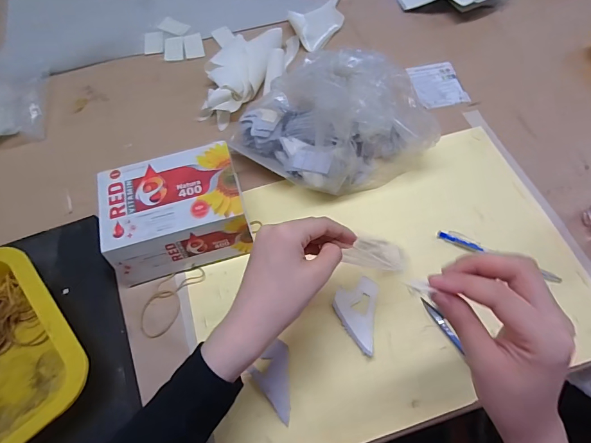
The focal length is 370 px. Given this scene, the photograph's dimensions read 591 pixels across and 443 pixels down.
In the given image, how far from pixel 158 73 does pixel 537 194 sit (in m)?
0.573

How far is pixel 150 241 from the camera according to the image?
401 mm

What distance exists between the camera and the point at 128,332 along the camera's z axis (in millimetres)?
410

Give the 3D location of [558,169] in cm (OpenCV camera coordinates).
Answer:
(34.4, -6.8, 48.5)

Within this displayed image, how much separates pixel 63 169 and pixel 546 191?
64.1 cm

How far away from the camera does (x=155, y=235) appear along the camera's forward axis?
1.307ft

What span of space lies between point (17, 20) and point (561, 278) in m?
0.913

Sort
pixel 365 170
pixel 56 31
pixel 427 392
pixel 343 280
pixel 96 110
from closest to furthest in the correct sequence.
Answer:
pixel 427 392 < pixel 343 280 < pixel 365 170 < pixel 96 110 < pixel 56 31

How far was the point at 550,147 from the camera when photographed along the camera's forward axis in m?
0.499

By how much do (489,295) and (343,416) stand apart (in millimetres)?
220

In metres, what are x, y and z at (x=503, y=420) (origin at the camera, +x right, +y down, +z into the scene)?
(0.140, 0.134, 0.249)

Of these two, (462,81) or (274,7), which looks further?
(274,7)

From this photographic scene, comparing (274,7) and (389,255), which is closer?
(389,255)

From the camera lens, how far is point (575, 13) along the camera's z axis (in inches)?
24.16

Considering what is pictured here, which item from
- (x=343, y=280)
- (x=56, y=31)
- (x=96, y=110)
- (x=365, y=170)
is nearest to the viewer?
(x=343, y=280)

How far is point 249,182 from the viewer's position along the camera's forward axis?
499mm

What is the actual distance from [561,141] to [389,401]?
41.3 cm

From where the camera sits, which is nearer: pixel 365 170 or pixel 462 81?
pixel 365 170

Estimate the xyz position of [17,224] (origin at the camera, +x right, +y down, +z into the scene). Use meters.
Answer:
(-0.355, 0.004, 0.475)

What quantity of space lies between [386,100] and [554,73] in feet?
1.133

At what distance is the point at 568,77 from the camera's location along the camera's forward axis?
0.552 metres

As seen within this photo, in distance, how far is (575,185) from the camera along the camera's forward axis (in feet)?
1.545

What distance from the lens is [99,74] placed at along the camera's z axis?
583 mm
